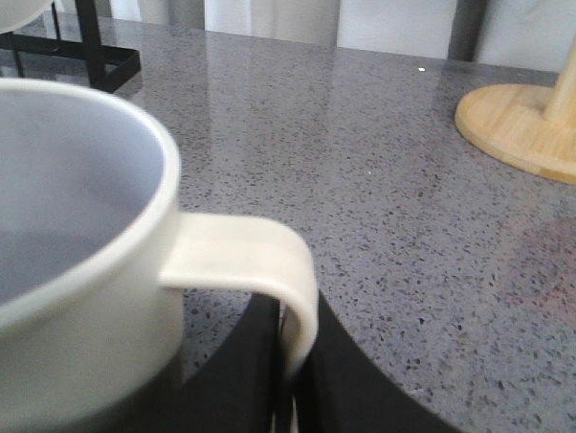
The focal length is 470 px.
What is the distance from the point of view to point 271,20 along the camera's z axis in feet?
1.56

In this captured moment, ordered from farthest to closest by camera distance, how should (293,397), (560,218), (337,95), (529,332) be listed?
(337,95) > (560,218) > (529,332) > (293,397)

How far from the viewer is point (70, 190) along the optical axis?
0.12 metres

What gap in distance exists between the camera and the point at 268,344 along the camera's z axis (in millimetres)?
88

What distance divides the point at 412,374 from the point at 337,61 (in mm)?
328

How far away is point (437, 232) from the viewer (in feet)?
0.77

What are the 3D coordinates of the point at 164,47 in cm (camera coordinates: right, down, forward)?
(-11.3, -15.4, 43.0)

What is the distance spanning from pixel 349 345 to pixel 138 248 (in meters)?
0.04

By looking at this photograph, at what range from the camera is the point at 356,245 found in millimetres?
222

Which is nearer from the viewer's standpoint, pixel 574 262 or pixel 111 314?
pixel 111 314

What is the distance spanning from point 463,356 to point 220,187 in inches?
5.74

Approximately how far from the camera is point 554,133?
30.6 centimetres

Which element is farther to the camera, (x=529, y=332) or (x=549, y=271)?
(x=549, y=271)

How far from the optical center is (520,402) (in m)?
0.16

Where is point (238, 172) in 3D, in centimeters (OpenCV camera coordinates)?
(-2.8, -2.5, 26.9)

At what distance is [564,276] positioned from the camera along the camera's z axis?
0.22 meters

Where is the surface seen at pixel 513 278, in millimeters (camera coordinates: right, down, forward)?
(100, 27, 212)

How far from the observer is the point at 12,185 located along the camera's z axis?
12.0 cm

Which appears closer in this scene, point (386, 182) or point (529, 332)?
point (529, 332)

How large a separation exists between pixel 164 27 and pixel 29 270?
408 millimetres

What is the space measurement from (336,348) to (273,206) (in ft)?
0.53

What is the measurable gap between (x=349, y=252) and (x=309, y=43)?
1.022ft

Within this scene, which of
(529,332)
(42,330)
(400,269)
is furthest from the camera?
(400,269)
